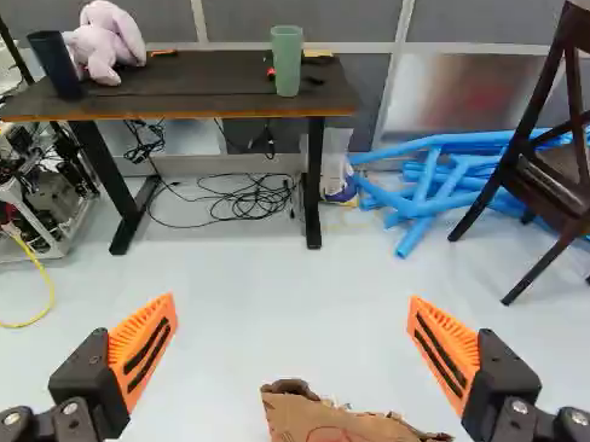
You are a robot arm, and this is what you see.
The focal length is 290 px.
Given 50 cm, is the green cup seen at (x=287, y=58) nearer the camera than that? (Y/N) N
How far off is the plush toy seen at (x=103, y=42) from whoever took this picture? Around 93.2 cm.
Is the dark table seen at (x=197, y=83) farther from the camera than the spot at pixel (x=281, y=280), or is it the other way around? My answer is the spot at pixel (x=281, y=280).
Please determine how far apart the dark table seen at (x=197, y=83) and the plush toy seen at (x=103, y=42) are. They're about 30.4 cm apart.
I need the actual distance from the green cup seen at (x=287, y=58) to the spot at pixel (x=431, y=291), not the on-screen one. 97.7 cm
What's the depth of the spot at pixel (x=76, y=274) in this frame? Estimated at 117.0 cm.
